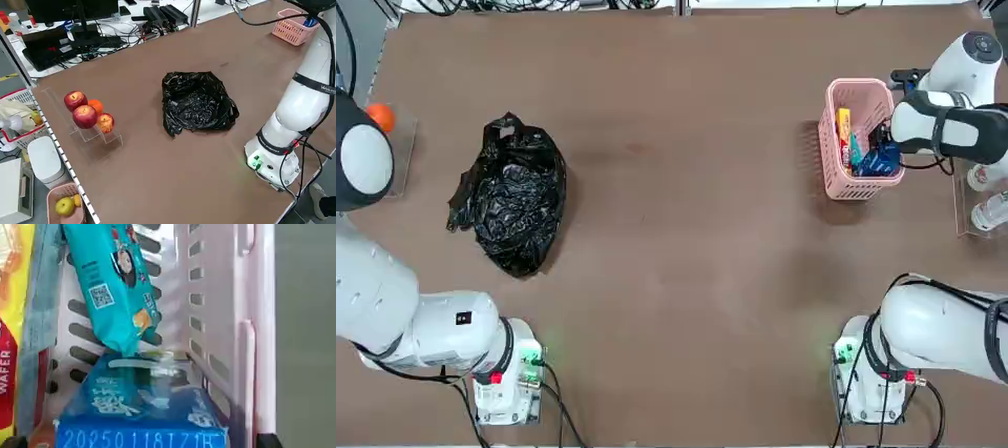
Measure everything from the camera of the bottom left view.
> how far in front of the tool tip is the slim teal packet at <111, 275>, along the approach
4.2 inches
> how far in front of the tool tip is the larger yellow packet at <1, 282>, along the approach
2.2 inches
> If the end effector should aim straight at the larger yellow packet at <1, 282>, what in-plane move is needed?
3.1 inches to the left, 2.3 inches up
> The slim teal packet at <111, 275> - right of the hand or not? (yes/no)
No
